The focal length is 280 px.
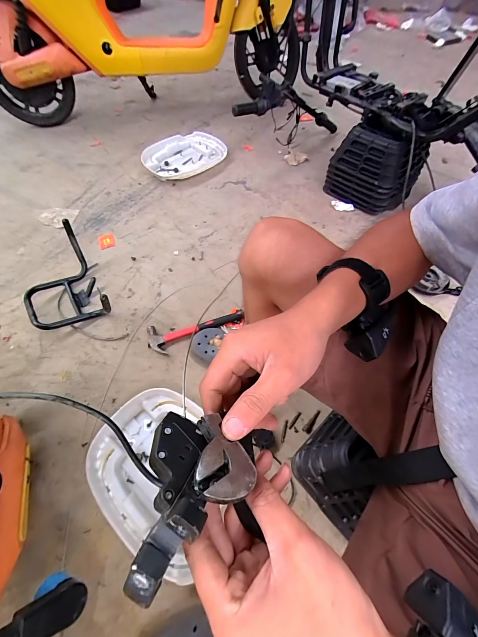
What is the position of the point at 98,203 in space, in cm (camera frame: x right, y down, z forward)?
(-55.4, -45.4, 109.2)

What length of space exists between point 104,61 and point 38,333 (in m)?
1.244

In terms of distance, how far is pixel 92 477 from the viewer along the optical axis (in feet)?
1.897

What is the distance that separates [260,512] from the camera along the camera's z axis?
17.7 centimetres

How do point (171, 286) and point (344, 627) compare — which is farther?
point (171, 286)

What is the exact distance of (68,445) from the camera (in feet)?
2.118

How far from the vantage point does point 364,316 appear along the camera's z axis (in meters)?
0.287

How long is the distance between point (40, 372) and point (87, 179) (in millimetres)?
849

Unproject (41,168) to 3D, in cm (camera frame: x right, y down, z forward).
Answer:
(-85.1, -64.6, 119.5)

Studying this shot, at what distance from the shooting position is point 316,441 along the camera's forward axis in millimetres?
537

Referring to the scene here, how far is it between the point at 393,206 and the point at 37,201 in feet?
4.501

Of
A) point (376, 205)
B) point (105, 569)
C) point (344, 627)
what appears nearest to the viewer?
point (344, 627)

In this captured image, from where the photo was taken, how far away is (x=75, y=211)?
106.7 cm

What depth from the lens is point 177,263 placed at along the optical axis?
0.935m

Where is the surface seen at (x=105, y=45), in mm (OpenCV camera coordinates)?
(-558, -1139, 1154)

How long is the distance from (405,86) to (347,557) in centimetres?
250.1

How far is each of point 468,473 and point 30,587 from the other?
0.755 meters

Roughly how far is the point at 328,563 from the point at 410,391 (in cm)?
24.6

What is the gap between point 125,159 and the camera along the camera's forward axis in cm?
125.8

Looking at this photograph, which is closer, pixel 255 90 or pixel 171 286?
pixel 171 286

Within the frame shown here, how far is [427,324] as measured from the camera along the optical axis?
0.340m

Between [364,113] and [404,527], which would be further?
[364,113]

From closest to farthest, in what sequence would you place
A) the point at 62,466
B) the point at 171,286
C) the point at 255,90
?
the point at 62,466
the point at 171,286
the point at 255,90
